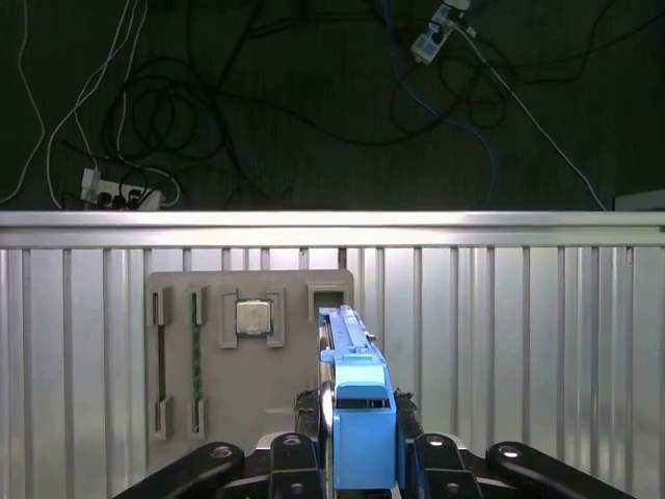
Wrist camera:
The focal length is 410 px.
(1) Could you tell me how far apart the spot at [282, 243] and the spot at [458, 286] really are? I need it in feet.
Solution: Roughly 0.6 ft.
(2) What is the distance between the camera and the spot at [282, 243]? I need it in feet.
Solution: Roughly 1.4 ft.
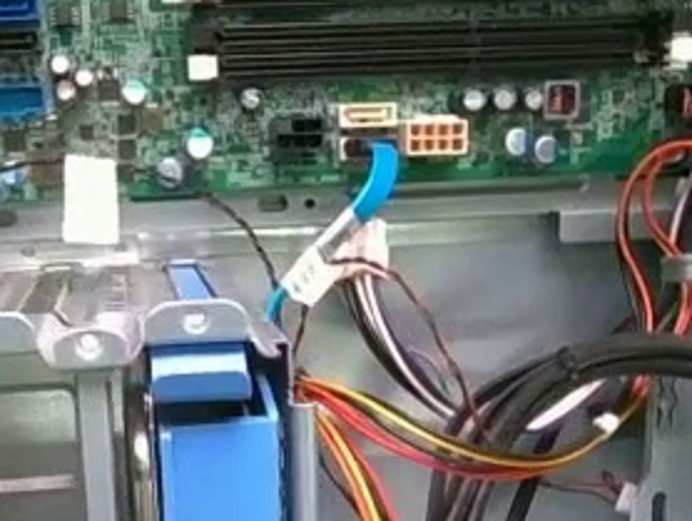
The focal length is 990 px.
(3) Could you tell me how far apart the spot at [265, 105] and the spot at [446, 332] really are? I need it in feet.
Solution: Roughly 0.3 ft.
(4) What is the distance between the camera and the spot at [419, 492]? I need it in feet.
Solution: Roughly 1.1 ft.
